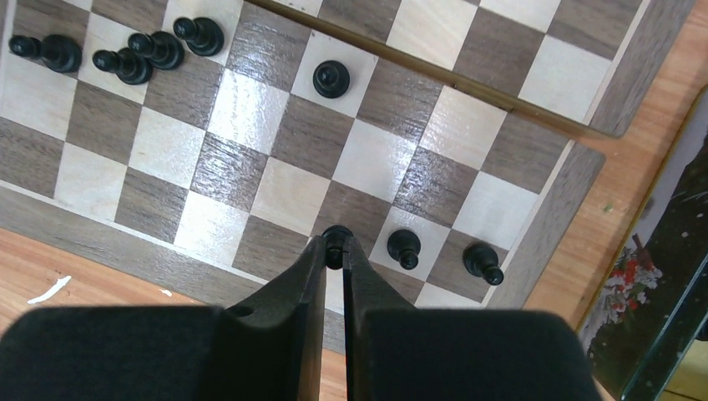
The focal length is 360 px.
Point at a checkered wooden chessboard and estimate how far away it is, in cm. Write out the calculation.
Pixel: (212, 160)
Opposite edges: (229, 273), (328, 37)
Size in pixels = sqrt((328 - 229)^2 + (273 - 37)^2) = 256 px
Physical size: about 12.0 cm
Distance from the camera = focal length * physical size / size in pixels = 360 * 12.0 / 256 = 16.9 cm
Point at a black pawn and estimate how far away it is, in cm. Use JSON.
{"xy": [198, 31], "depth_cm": 13.7}
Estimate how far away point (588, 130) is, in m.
0.161
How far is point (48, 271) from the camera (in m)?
0.211
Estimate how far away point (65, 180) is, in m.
0.171
